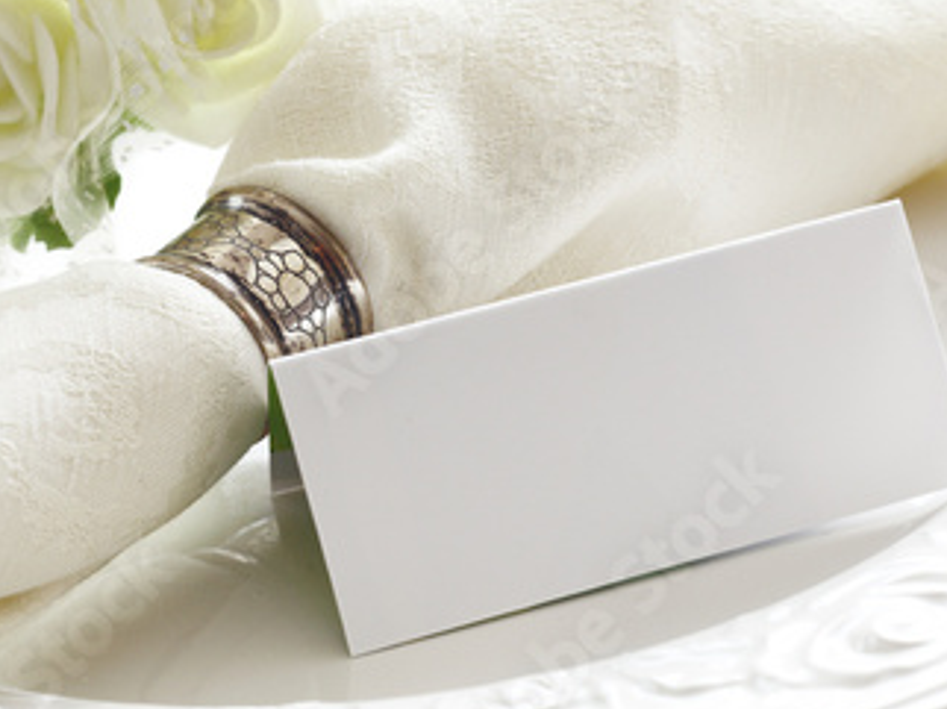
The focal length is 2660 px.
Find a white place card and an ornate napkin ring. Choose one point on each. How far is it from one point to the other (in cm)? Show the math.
White place card: pixel (624, 428), depth ≈ 39.3 cm
Ornate napkin ring: pixel (272, 272), depth ≈ 40.2 cm
Difference across the image ≈ 5.8 cm
Depth difference = 40.2 - 39.3 = 0.9 cm
Total distance = √(difference across the image² + depth difference²) = √(5.8² + 0.9²) = 5.9 cm
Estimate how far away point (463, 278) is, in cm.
41.9
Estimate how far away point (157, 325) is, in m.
0.389
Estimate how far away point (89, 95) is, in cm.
41.2
